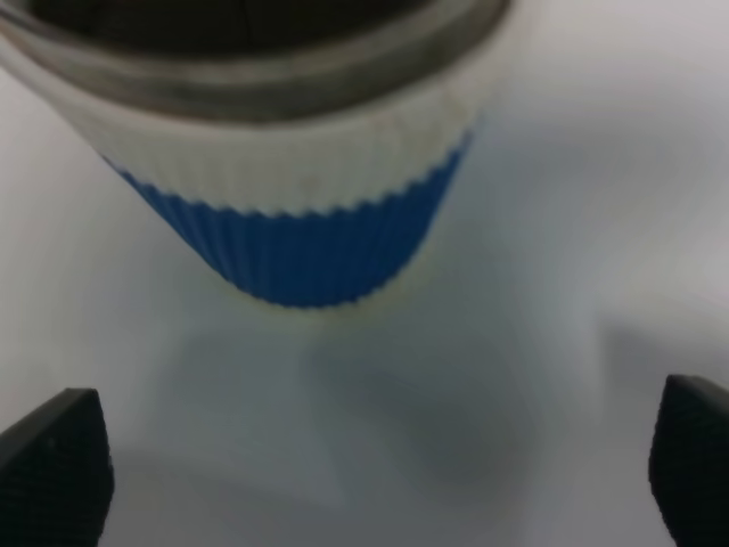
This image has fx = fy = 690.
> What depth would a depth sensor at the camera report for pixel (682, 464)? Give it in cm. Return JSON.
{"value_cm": 11.1}
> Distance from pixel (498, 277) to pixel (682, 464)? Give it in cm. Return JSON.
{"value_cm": 8.5}
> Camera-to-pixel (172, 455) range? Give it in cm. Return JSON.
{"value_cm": 17.2}
